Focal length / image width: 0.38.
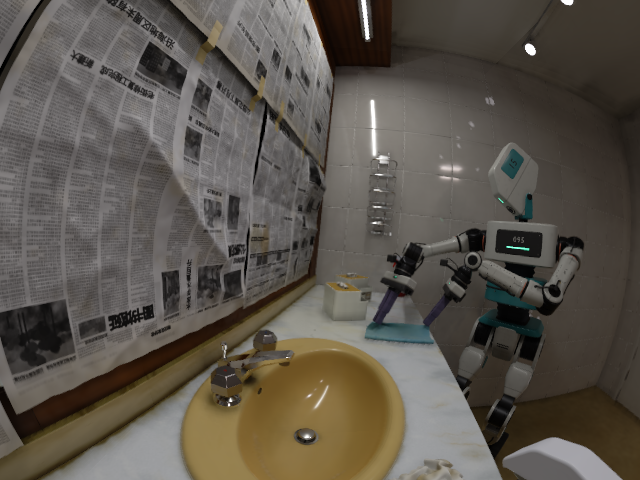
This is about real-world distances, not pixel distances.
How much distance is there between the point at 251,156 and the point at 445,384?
0.721 meters

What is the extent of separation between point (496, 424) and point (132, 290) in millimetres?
1290

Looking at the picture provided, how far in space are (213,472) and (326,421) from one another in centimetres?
34.7

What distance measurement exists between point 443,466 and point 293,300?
892 mm

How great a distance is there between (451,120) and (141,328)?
1.701 metres

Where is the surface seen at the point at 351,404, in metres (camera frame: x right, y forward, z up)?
(0.077, 0.501, -0.400)

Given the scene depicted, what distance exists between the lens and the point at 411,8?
91.6cm

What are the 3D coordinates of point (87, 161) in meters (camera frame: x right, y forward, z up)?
(-0.267, 0.181, 0.090)

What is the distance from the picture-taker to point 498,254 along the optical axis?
807mm

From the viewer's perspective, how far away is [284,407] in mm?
478

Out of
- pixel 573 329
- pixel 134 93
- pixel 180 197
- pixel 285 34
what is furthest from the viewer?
pixel 573 329

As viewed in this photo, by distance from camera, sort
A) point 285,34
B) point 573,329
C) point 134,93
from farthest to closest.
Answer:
point 573,329 → point 285,34 → point 134,93

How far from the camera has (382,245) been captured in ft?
4.483

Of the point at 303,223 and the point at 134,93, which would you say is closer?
the point at 134,93

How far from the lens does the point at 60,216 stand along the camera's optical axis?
0.157m

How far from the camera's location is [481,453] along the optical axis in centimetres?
22.1

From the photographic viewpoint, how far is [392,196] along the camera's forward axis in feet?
4.428

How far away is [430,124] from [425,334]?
120.8 cm

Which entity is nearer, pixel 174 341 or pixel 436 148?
pixel 174 341

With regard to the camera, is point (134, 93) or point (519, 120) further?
point (519, 120)

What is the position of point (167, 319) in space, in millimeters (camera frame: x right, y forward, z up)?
(-257, 343, -134)

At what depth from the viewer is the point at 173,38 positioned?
243mm

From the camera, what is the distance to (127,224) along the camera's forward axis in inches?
10.12
